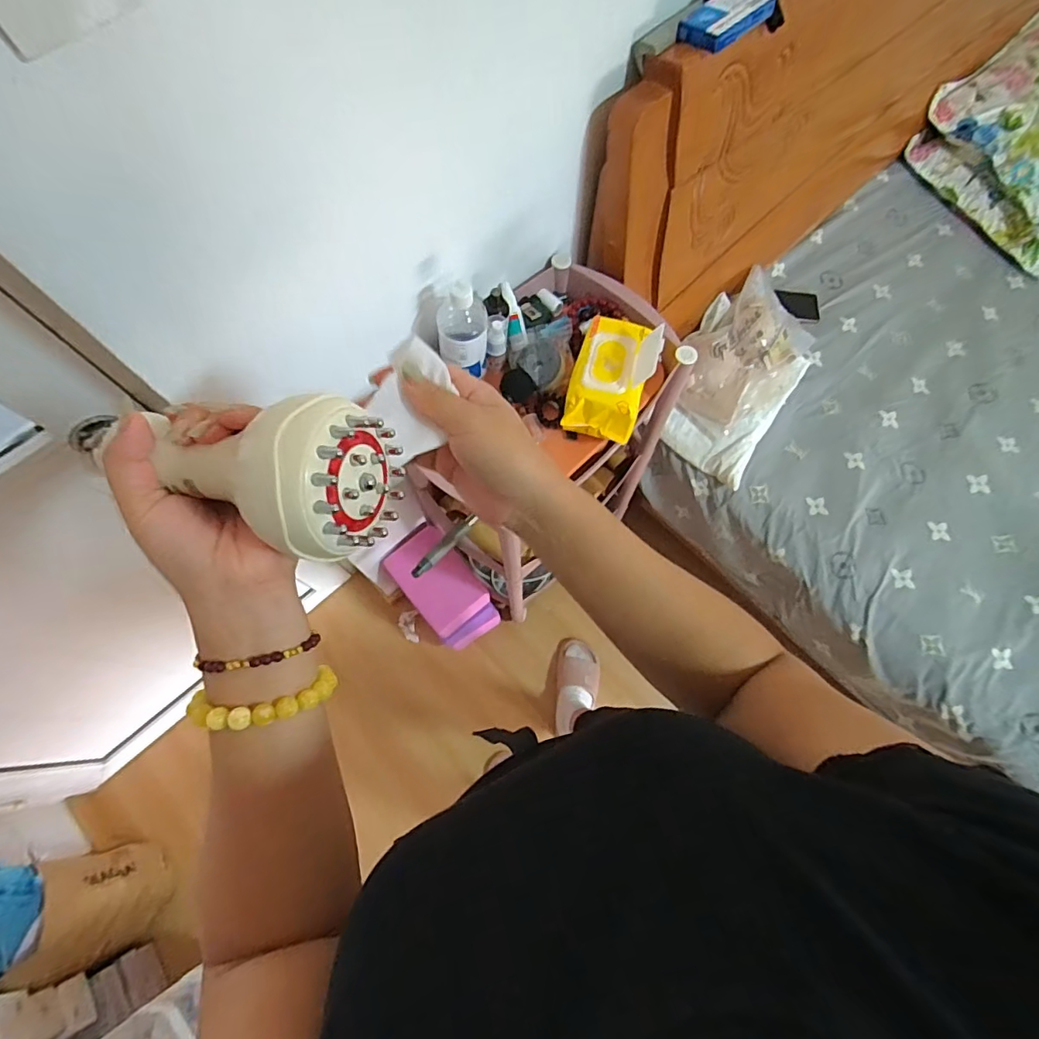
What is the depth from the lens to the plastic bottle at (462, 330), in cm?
72.8
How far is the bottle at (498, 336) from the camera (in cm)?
78.8
